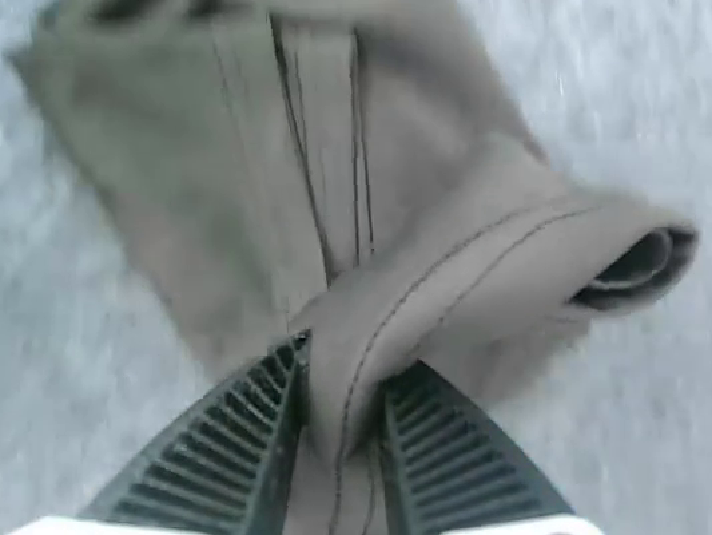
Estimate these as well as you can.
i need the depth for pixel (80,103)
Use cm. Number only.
19.0
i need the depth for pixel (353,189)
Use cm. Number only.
19.3
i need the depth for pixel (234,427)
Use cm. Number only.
10.2
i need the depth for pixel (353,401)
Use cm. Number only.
11.8
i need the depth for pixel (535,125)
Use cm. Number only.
22.1
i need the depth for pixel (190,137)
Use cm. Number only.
19.1
